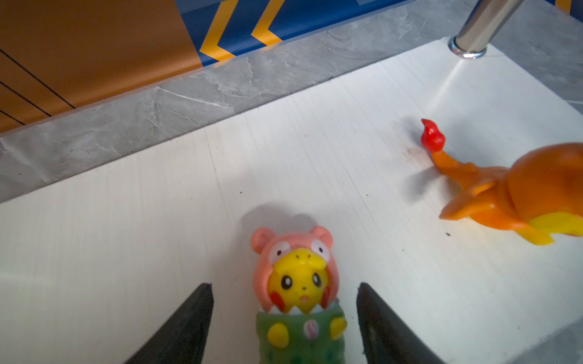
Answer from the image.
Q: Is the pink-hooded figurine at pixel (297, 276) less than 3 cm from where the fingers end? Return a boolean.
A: True
